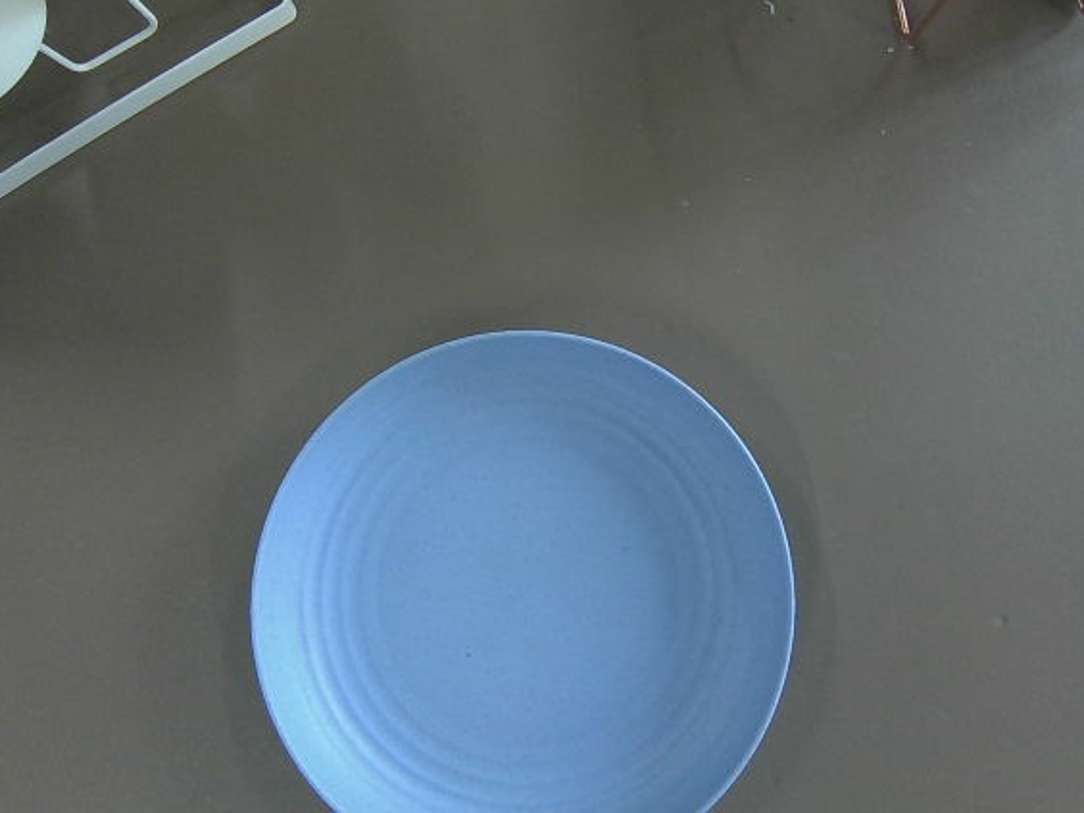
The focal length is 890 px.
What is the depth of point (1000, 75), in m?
0.427
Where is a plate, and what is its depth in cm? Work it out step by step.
Position in the image: (521, 587)
Opposite edges: (254, 572), (790, 572)
Apparent size = 790 - 254 = 536 px
Physical size ≈ 22.4 cm
Distance = focal length × physical size / apparent size = 890 × 22.4 / 536 = 37.2 cm
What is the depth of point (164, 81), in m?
0.412
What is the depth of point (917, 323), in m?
0.412
